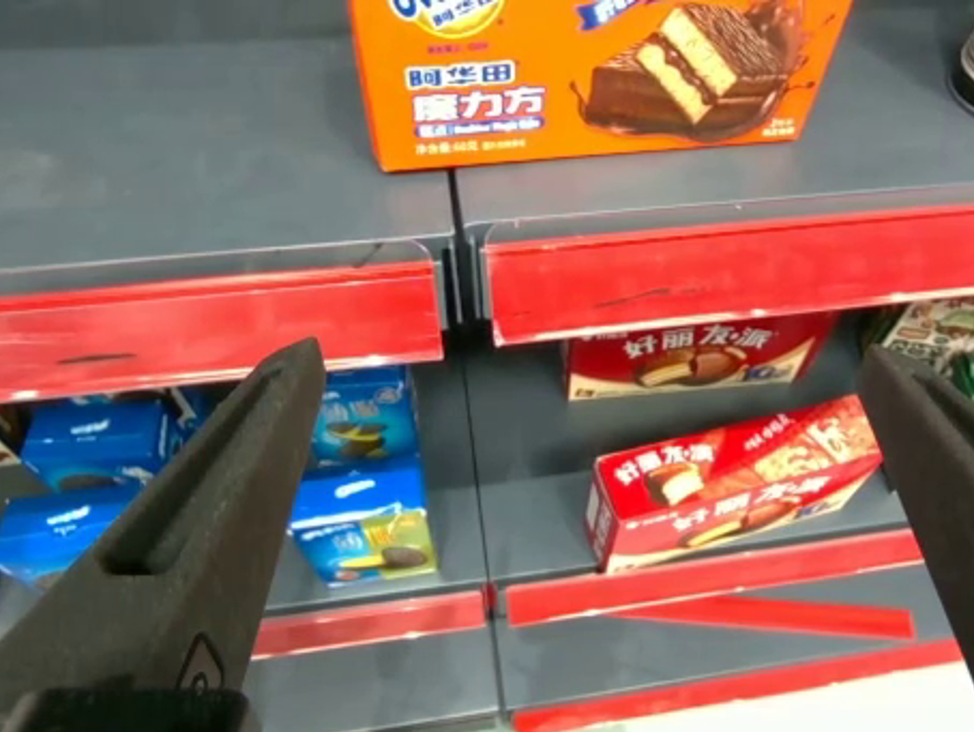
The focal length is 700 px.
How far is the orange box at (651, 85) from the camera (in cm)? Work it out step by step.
Actual size ≈ 18.5 cm
Opposite edges: (363, 85), (818, 85)
Size in the image = 818 - 363 = 455 px
Depth = focal length * actual size / size in the image = 700 * 18.5 / 455 = 28.5 cm
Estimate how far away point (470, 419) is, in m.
0.70
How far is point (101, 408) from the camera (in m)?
0.54
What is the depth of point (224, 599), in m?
0.09
